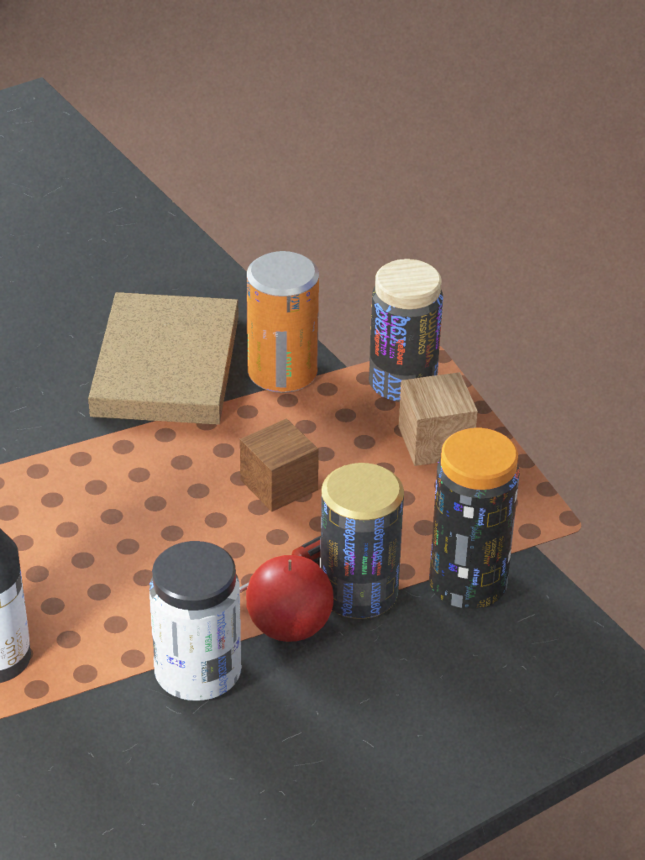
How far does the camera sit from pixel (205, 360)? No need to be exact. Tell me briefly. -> About 1.8 meters from the camera.
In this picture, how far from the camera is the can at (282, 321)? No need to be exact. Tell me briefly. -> 1.8 meters, roughly.
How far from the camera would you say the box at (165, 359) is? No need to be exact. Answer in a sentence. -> I'd estimate 1.8 meters.
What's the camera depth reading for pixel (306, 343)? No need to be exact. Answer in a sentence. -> It's roughly 1.8 meters from the lens.
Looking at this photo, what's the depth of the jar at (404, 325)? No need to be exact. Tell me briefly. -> Depth: 1.8 meters.
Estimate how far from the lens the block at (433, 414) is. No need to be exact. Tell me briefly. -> Approximately 1.7 meters.
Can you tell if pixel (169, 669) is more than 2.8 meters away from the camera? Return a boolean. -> false
